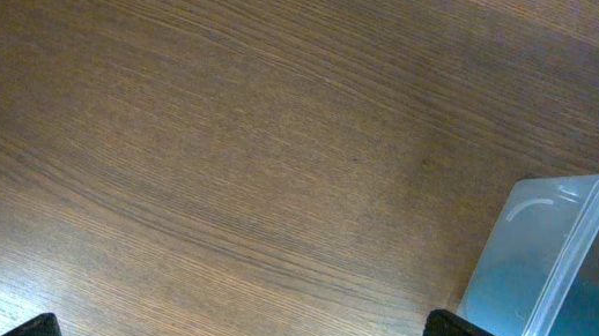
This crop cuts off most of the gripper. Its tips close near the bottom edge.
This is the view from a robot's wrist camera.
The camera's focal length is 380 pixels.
### Project the fingertip-to-container at (540, 295) vector onto the approach axis: how long is it?
94 millimetres forward.

### In which direction and by how much should the end effector translate sideways to align with the container at (540, 295)?
Approximately 166 millimetres to the right.

